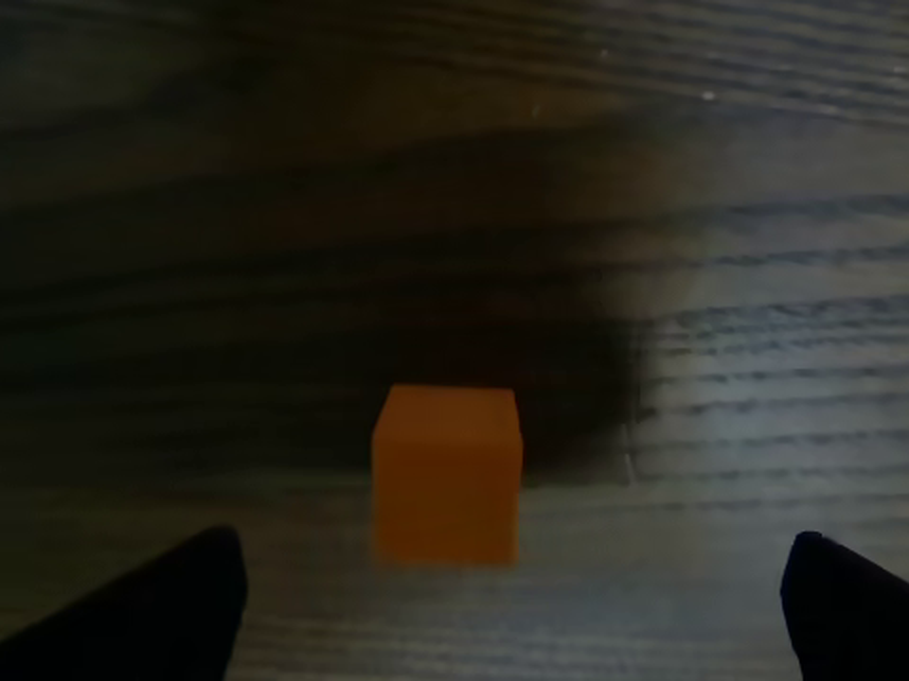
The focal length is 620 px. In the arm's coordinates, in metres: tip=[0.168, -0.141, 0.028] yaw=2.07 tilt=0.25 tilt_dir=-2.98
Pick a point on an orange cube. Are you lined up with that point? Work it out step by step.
Orange cube: pixel (447, 471)
Spot straight below the gripper: (505, 539)
Gap right in the image ≈ -0.010 m
Gap up in the image ≈ 0.012 m
Image right, in the arm's axes = (cos(yaw), sin(yaw)) = (cos(2.07), sin(2.07)) = (-0.479, 0.878)
Image up, in the arm's axes = (-sin(yaw), cos(yaw)) = (-0.878, -0.479)
Move = gap right × image right + gap up × image up = -0.010 × (-0.479, 0.878) + 0.012 × (-0.878, -0.479) = (-0.006, -0.015) m
Target = tip + move = (0.168, -0.141) + (-0.006, -0.015) = (0.162, -0.156) m
Length of the move = √((-0.006)² + (-0.015)²) = 0.016 m
Lined up (within 0.02 m)? 0.016 < 0.02, so yes
